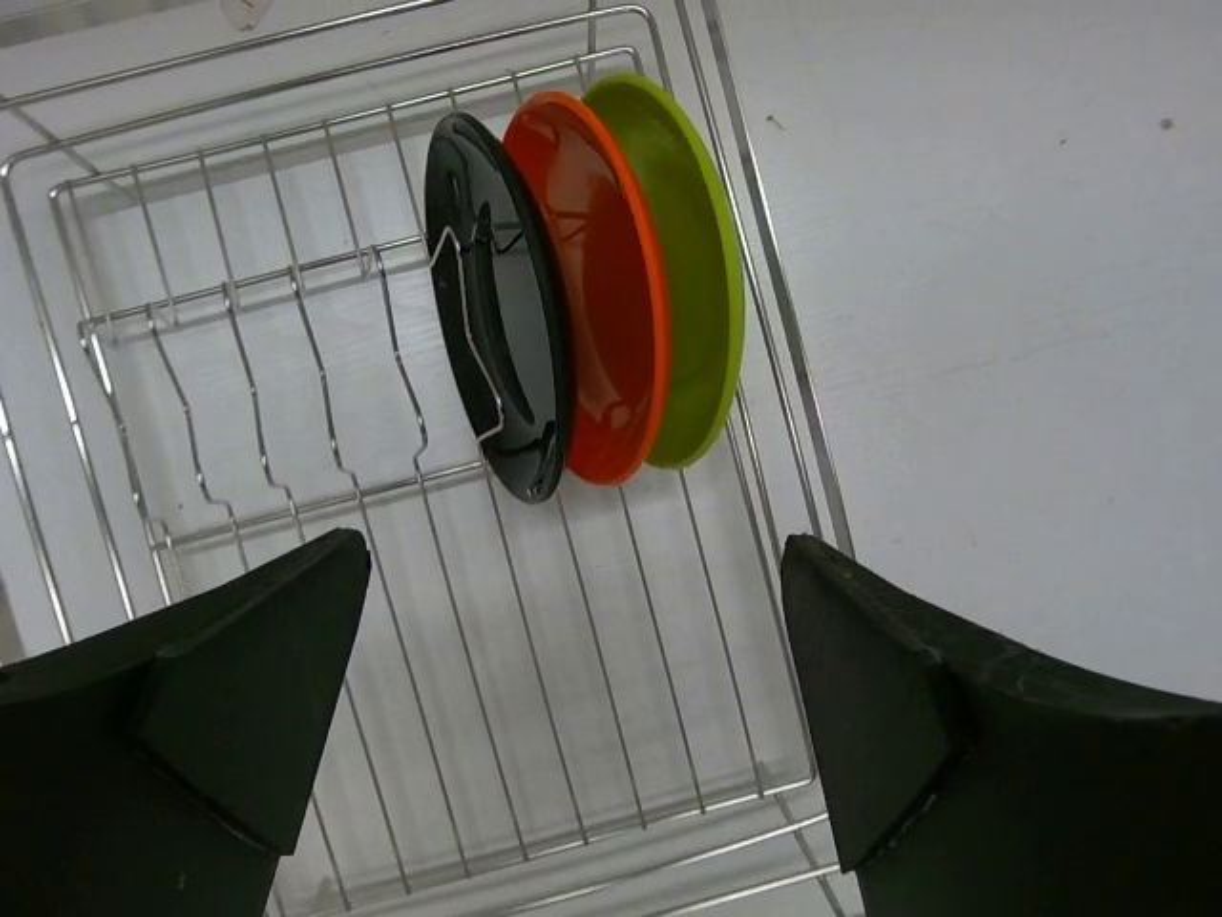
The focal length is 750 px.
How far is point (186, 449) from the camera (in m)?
0.368
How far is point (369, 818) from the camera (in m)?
0.382
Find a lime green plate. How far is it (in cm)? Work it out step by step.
Position in the image: (695, 268)
Opposite edges: (645, 78), (709, 450)
Size in the image = √((709 − 645)² + (450 − 78)²) = 377 px
Physical size ≈ 12.9 cm
Distance = focal length × physical size ÷ size in the image = 750 × 12.9 ÷ 377 = 25.7 cm
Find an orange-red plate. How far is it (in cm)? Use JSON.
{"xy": [598, 289], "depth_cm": 26.7}
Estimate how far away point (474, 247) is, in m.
0.279
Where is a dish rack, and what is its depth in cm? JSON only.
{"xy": [776, 363], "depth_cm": 38.0}
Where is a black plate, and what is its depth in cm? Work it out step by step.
Position in the image: (503, 304)
Opposite edges: (462, 113), (540, 501)
Size in the image = √((540 − 462)² + (501 − 113)²) = 396 px
Physical size ≈ 13.9 cm
Distance = focal length × physical size ÷ size in the image = 750 × 13.9 ÷ 396 = 26.3 cm
